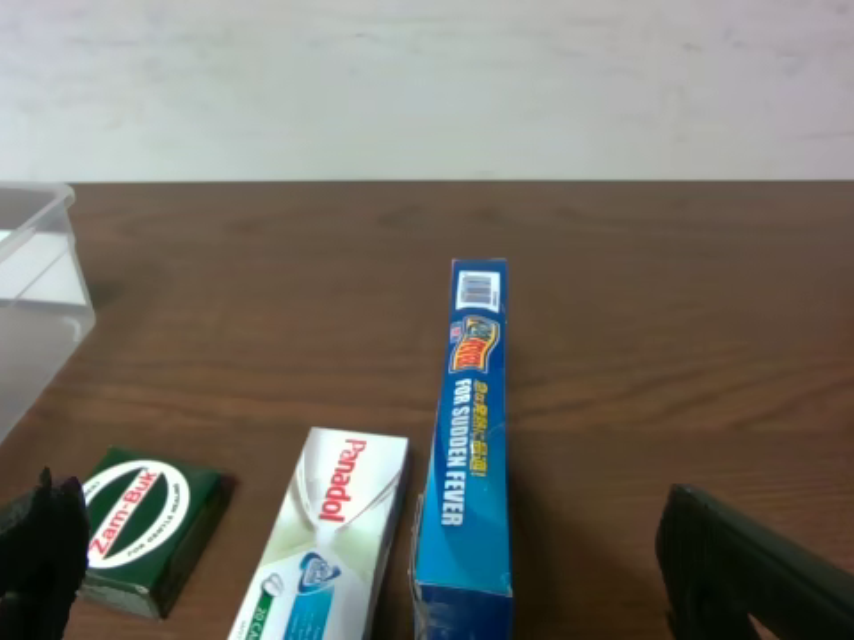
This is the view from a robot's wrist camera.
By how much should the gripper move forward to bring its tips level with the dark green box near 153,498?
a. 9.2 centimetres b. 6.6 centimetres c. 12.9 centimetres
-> c
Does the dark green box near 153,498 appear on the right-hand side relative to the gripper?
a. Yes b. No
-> b
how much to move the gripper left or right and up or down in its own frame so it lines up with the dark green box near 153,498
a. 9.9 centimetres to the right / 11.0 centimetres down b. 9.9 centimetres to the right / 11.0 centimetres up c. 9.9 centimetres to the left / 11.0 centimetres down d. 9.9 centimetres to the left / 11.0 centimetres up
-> c
